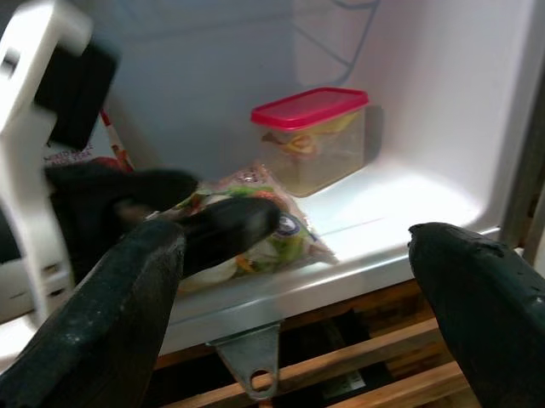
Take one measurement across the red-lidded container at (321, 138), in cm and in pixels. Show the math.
True size: about 9.8 cm
Edge pixels: (263, 156), (364, 126)
Size in the image = sqrt((364 - 263)^2 + (156 - 126)^2) = 105 px
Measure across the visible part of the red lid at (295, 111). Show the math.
True size: about 10.1 cm
Edge pixels: (257, 123), (364, 92)
Size in the image = sqrt((364 - 257)^2 + (123 - 92)^2) = 111 px
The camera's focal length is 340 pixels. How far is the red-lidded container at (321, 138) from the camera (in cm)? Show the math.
Distance from the camera = focal length * true size / size in the image = 340 * 9.8 / 105 = 31.7 cm
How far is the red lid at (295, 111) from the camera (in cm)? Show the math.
Distance from the camera = focal length * true size / size in the image = 340 * 10.1 / 111 = 30.9 cm
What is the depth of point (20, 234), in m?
0.109
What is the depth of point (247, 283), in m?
0.215
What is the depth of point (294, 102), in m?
0.323
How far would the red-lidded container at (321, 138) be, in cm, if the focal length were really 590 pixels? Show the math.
Distance from the camera = focal length * true size / size in the image = 590 * 9.8 / 105 = 55.1 cm
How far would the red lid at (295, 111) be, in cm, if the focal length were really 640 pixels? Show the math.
Distance from the camera = focal length * true size / size in the image = 640 * 10.1 / 111 = 58.2 cm
